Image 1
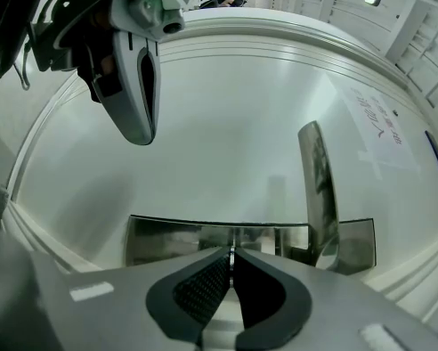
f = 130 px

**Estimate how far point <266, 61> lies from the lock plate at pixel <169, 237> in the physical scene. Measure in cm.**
44.1 centimetres

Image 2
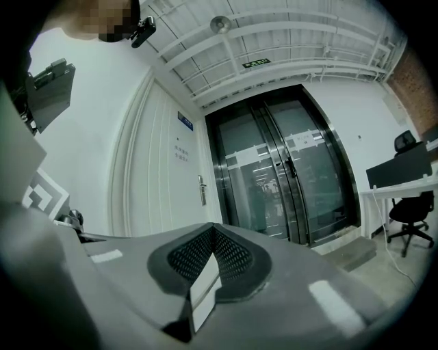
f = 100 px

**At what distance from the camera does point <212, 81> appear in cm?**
130.9 centimetres

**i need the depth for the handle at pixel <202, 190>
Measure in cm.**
108.2 centimetres

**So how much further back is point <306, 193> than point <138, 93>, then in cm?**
55.3 centimetres

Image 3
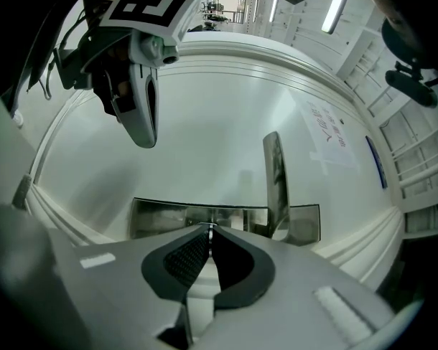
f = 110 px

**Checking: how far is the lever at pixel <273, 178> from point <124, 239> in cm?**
24.5 centimetres

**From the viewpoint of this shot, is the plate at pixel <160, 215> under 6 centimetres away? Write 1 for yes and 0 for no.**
0

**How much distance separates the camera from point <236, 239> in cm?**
7.2 centimetres

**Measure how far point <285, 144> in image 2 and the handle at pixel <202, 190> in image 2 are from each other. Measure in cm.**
122.7 centimetres

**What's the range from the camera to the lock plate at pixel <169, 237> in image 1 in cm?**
14.3 centimetres

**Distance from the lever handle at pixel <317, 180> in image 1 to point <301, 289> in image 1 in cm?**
7.8 centimetres

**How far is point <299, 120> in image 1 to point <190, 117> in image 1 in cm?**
18.3 centimetres

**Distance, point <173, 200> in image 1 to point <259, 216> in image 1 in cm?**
10.7 centimetres

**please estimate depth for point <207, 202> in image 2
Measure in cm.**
110.4 centimetres

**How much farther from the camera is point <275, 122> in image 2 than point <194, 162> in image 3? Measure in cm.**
111.3 centimetres

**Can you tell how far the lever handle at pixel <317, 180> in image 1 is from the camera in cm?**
8.8 centimetres

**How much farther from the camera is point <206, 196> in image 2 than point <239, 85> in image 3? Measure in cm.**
84.8 centimetres

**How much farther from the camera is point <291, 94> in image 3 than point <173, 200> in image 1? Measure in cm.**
11.0 centimetres

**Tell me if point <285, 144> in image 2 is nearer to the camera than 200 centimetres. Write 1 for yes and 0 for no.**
1

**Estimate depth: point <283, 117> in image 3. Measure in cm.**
23.1 centimetres

